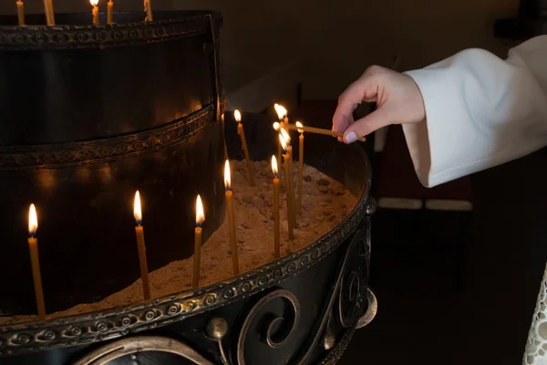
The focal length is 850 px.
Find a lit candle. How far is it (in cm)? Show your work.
Location: (36, 260)
Edge pixels: (30, 204), (41, 318)
Size in pixels = √((41 - 30)² + (318 - 204)²) = 115 px
Physical size ≈ 11.5 cm
Depth = focal length · physical size / size in pixels = 850 · 11.5 / 115 = 85.0 cm
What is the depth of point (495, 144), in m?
1.14
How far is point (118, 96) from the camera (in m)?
0.96
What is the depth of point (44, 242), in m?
0.97
